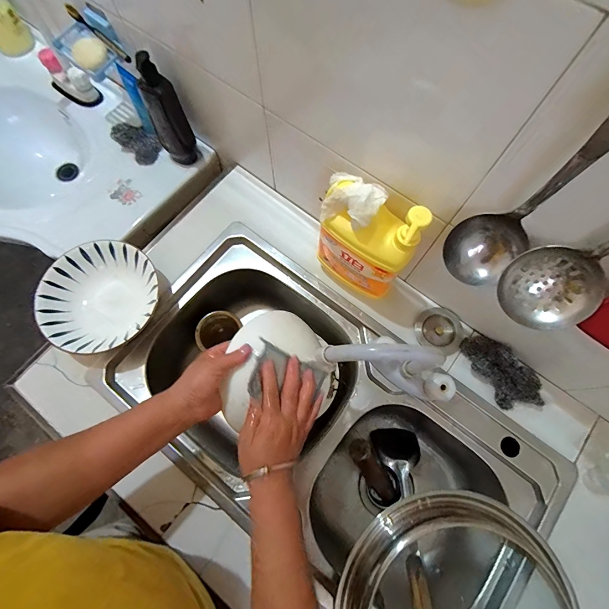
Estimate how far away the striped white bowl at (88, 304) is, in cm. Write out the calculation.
Edges: (34, 296), (158, 296)
True size ≈ 22.3 cm
Apparent size = 158 − 34 = 124 px
Focal length ≈ 330 px
Distance from the camera = focal length × true size / apparent size = 330 × 22.3 / 124 = 59.3 cm
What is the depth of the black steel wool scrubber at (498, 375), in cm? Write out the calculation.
Edges: (476, 334), (528, 404)
True size ≈ 15.0 cm
Apparent size = √((528 − 476)² + (404 − 334)²) = 87 px
Distance from the camera = focal length × true size / apparent size = 330 × 15.0 / 87 = 56.9 cm
